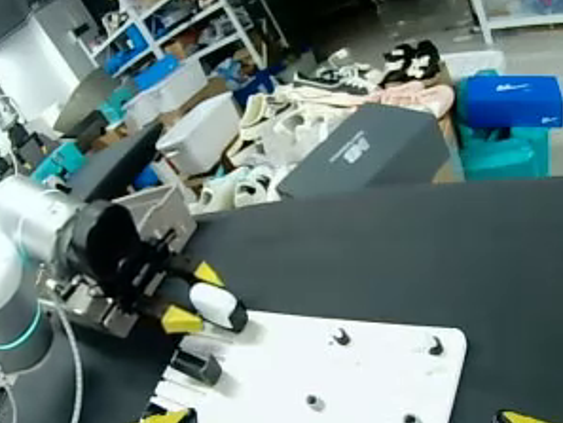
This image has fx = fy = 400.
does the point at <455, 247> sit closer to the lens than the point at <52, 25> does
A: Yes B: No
A
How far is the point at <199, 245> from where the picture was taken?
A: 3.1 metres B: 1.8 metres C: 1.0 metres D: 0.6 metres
D
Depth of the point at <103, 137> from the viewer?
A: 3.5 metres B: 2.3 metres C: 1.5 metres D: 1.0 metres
A
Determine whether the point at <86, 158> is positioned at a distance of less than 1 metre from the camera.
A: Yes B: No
B
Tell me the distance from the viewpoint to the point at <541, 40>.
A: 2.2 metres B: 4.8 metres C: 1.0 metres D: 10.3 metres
A
